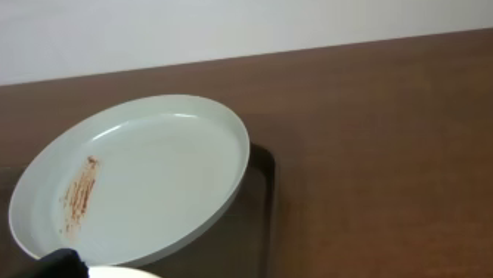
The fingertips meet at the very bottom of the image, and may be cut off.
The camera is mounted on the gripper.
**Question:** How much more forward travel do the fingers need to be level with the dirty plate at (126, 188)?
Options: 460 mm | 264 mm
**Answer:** 264 mm

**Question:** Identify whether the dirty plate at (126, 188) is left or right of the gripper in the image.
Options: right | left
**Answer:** left

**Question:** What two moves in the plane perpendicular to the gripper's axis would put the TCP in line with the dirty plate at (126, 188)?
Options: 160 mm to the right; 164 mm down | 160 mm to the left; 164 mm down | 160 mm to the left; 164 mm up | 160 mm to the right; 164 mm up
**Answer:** 160 mm to the left; 164 mm down

